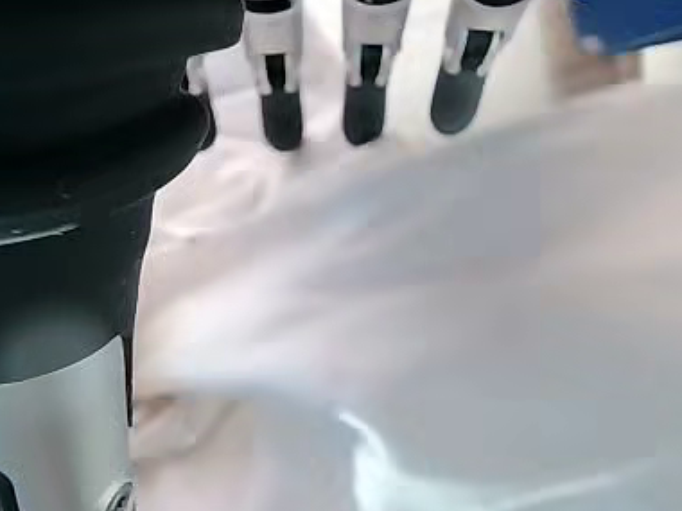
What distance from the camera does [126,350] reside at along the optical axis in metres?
0.078

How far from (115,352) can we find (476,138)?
4.46 inches

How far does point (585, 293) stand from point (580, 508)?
0.043 metres

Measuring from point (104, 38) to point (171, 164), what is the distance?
0.015 metres

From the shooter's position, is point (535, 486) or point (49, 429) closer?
point (49, 429)

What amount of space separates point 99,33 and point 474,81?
13.8cm

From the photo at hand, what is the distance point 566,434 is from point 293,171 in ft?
0.343

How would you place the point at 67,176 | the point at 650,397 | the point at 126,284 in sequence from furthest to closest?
the point at 650,397
the point at 126,284
the point at 67,176

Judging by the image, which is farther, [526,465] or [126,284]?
[526,465]

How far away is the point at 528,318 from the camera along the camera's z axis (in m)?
0.124

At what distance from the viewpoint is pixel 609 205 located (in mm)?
138

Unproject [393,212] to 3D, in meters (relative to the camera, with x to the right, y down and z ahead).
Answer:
(0.014, -0.011, 0.153)

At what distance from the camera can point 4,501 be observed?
0.081m

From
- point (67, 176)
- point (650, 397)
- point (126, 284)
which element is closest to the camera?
point (67, 176)

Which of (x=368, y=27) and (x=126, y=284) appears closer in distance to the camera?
(x=126, y=284)

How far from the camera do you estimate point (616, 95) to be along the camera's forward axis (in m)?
0.151

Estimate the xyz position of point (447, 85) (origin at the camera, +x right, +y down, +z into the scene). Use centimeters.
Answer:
(3.0, -4.9, 17.1)

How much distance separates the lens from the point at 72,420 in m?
0.076

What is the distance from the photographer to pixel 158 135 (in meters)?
0.058

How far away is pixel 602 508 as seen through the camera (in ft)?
0.367

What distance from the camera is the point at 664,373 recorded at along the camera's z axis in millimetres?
114

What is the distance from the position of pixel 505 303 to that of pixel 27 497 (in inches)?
3.89

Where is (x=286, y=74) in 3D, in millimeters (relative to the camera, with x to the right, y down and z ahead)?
(-14, -45, 143)
